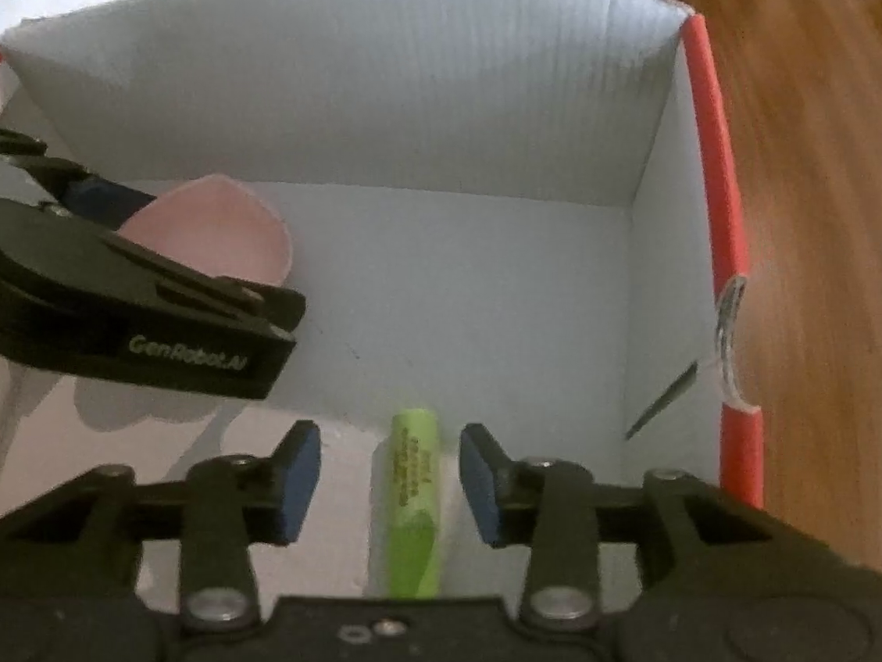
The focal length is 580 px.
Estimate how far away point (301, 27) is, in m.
0.186
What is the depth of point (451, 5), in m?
0.168
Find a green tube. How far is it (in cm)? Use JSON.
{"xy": [414, 501], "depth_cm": 18.4}
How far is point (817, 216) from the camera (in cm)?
103.3
